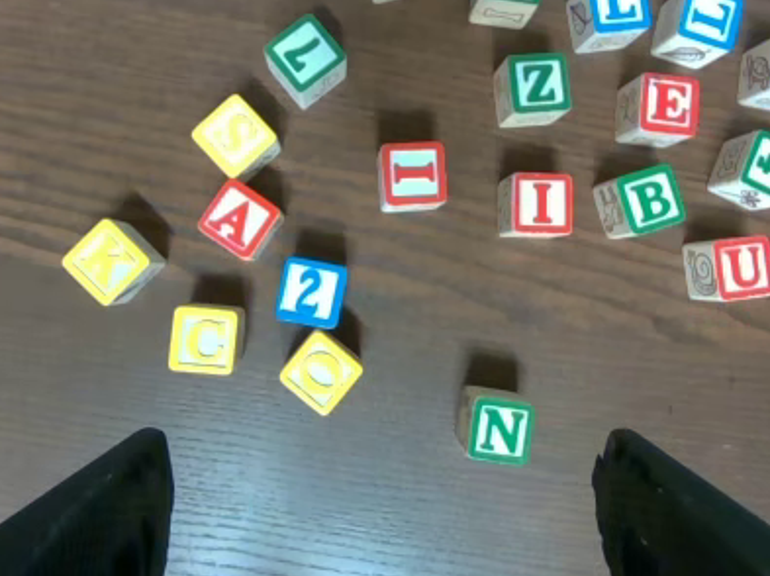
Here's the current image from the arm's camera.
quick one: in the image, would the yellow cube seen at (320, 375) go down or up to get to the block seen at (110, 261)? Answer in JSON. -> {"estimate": "up"}
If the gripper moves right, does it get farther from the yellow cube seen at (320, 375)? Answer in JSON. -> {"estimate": true}
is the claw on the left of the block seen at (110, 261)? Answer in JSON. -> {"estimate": false}
